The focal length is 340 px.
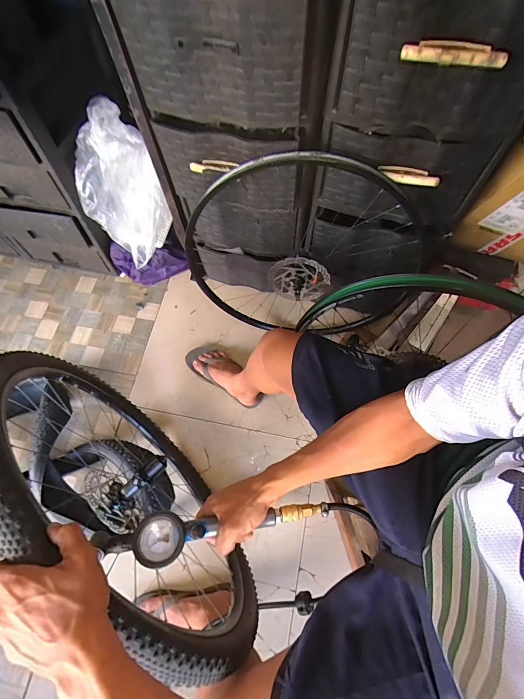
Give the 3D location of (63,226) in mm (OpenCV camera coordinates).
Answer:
(-603, -373, 1039)

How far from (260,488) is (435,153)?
0.657 metres

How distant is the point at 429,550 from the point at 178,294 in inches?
41.41

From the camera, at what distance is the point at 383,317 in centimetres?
104.4

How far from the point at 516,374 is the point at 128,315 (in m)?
1.149

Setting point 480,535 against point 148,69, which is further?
point 148,69

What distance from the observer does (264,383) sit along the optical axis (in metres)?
0.755

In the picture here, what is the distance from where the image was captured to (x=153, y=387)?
1.100 metres

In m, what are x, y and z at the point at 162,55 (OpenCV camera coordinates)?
(-0.161, -0.474, 0.551)

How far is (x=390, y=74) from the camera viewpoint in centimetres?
53.3

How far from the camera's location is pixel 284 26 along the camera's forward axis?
0.484 m

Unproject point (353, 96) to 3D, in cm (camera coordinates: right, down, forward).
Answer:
(15.6, -43.3, 58.7)

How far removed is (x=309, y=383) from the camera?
56.7 centimetres

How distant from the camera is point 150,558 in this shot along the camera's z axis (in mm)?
413

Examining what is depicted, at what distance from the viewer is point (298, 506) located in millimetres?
507

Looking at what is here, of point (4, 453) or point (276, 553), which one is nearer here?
point (4, 453)

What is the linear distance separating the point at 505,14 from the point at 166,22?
462 millimetres

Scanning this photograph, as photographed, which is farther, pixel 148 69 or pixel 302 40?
pixel 148 69

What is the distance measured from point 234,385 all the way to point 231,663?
61.2 cm

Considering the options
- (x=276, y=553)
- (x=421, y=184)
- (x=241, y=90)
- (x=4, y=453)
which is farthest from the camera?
(x=276, y=553)

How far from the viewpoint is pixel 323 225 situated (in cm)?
80.7

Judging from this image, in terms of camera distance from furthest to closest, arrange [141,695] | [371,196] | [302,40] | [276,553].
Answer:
[276,553] > [371,196] > [302,40] > [141,695]

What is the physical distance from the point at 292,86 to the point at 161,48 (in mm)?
215
